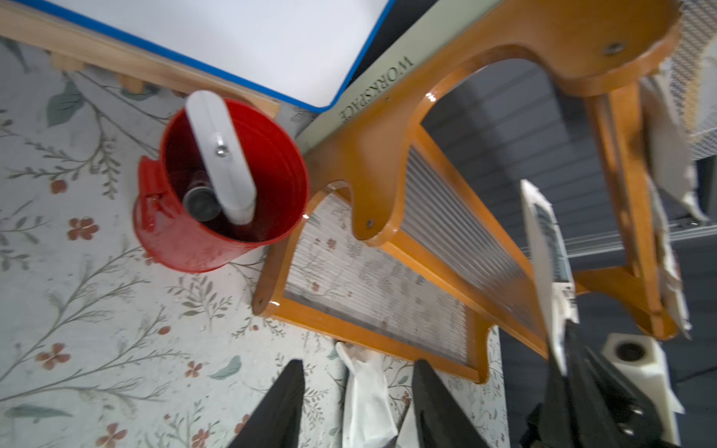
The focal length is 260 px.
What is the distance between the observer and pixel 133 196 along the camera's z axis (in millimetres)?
214

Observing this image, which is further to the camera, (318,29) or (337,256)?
(337,256)

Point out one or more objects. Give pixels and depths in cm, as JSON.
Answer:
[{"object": "red bucket", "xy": [277, 171], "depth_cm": 22.4}]

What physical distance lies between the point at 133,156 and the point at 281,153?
0.423ft

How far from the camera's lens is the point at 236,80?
0.691 ft

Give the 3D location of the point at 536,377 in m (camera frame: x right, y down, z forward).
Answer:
(0.452, 0.365, 0.662)

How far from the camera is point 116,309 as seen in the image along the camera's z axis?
7.48 inches

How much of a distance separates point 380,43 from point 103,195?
27.5 cm

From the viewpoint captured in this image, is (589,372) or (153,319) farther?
(153,319)

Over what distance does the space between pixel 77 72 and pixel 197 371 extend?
0.25m

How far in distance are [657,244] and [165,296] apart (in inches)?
15.87

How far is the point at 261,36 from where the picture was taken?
7.74 inches

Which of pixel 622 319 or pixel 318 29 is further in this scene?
pixel 622 319

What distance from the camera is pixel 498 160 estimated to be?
551 mm

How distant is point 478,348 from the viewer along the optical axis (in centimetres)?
54.0

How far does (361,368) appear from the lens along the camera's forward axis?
12.42 inches

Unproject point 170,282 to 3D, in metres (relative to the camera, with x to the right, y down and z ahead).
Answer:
(-0.158, 0.046, 0.218)

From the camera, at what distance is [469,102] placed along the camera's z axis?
46.0cm
